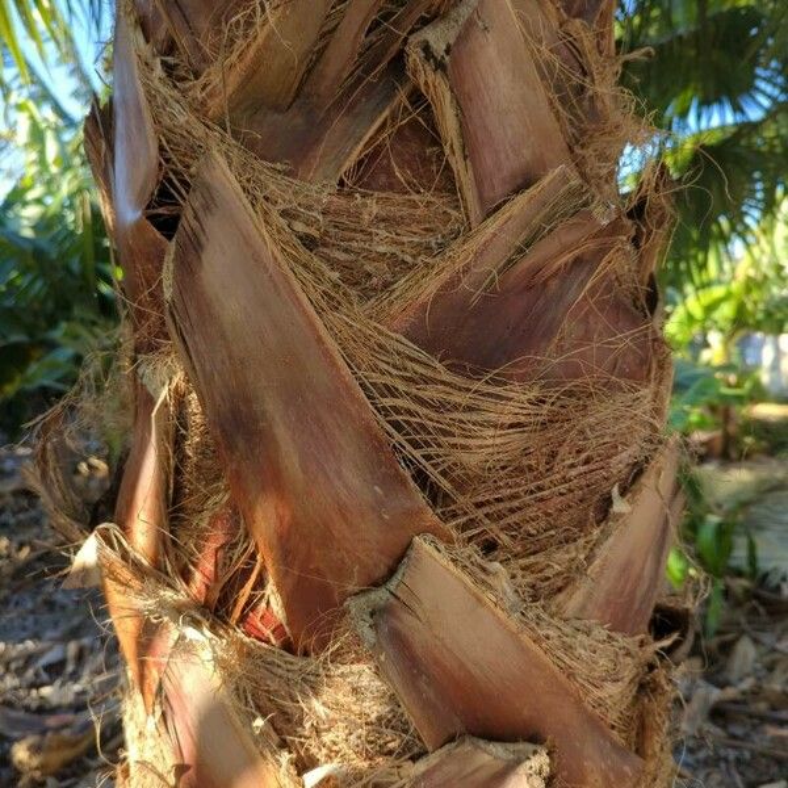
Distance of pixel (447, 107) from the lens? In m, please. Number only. 0.948
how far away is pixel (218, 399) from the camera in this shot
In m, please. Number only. 0.897
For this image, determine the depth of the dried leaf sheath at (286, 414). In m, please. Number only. 0.872
